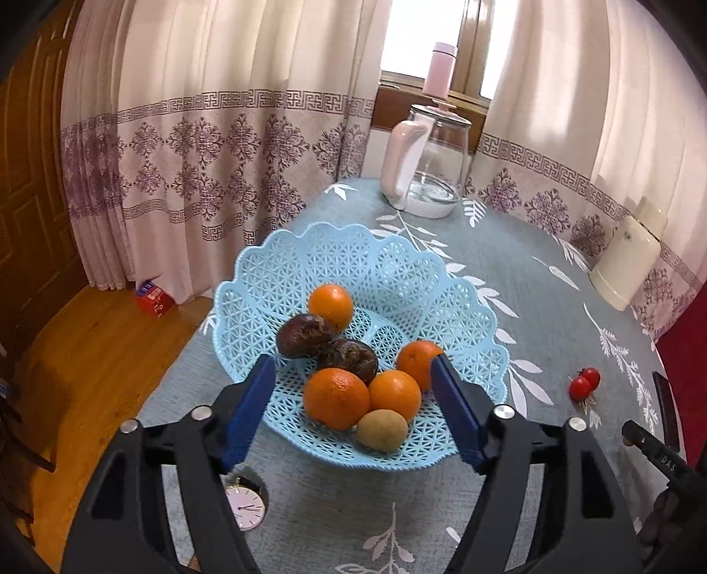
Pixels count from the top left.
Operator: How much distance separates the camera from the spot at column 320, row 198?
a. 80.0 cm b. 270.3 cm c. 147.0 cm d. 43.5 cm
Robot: d
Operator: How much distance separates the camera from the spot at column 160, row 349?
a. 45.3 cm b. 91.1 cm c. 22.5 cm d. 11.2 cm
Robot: b
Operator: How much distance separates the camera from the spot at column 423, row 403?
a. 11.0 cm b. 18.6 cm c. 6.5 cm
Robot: b
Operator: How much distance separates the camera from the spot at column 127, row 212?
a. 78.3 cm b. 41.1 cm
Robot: a
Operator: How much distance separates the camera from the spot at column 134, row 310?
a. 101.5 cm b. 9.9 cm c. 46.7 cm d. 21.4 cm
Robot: a
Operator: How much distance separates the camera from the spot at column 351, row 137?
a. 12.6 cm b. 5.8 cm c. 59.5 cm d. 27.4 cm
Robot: c
